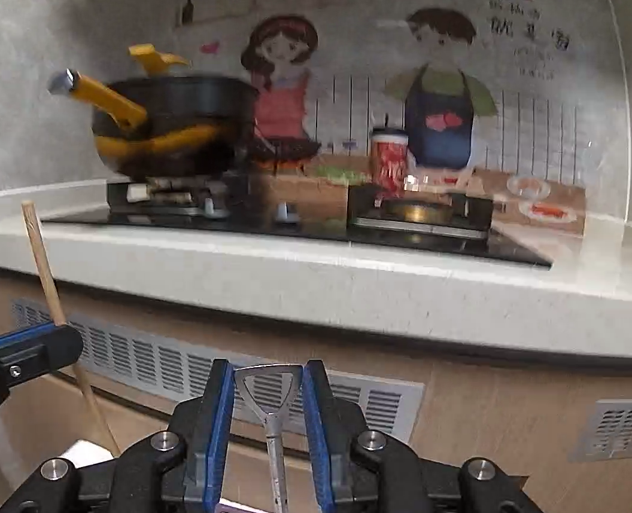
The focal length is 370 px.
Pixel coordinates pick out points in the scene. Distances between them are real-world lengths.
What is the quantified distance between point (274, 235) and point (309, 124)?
0.556 m

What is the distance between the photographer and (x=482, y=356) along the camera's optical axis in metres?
0.290

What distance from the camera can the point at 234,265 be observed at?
0.297 meters

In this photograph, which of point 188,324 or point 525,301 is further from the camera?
point 188,324

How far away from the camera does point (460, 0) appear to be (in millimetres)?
685

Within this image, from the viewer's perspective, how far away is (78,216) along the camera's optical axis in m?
0.514

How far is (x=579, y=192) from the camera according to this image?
0.714 m

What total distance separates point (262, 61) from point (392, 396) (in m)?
0.825

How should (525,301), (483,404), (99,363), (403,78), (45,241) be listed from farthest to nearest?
(403,78) > (99,363) > (45,241) > (483,404) > (525,301)

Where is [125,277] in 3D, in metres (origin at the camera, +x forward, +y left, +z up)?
(0.326, 0.186, -0.019)

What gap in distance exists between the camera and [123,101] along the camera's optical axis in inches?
15.94

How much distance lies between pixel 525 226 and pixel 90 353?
87.1cm

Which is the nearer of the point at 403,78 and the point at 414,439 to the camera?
the point at 414,439

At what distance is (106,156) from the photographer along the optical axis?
0.533 meters

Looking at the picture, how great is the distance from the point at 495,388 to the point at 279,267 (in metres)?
0.223

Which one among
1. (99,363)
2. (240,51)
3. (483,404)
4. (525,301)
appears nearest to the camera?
(525,301)

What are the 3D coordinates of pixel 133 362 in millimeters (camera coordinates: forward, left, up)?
(378, 211, -124)

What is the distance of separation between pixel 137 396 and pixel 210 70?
2.684 ft

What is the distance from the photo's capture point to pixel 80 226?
0.399 m

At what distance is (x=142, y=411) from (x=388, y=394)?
0.317 meters

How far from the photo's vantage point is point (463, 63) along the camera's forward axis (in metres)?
0.726

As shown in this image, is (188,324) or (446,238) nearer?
(188,324)

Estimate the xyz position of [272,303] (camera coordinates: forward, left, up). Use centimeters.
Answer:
(29.6, 3.5, -3.8)
